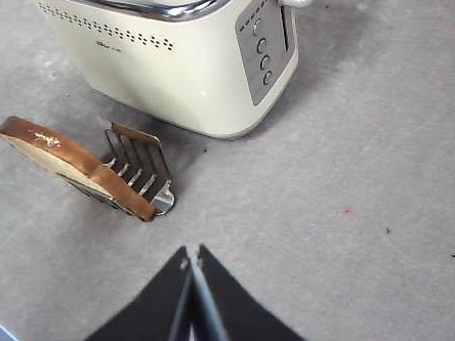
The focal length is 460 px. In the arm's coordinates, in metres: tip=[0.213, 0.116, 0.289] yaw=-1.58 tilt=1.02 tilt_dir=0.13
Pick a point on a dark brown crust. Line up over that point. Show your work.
Dark brown crust: at (16, 128)
Spot straight below the gripper: below the picture
Error right in the picture: about -0.170 m
Error up in the picture: about 0.190 m
Picture right, in the arm's axes = (cos(yaw), sin(yaw)) = (cos(-1.58), sin(-1.58)) = (-0.009, -1.000)
Picture up, in the arm's axes = (-sin(yaw), cos(yaw)) = (1.000, -0.009)
Move = error right * picture right + error up * picture up = -0.170 * (-0.009, -1.000) + 0.190 * (1.000, -0.009) = (0.192, 0.168) m
Target = tip + move = (0.213, 0.116) + (0.192, 0.168) = (0.405, 0.284) m
Length of the move = sqrt(0.192^2 + 0.168^2) = 0.255 m
Already lined up (within 0.02 m)? 0.255 >= 0.02, so no
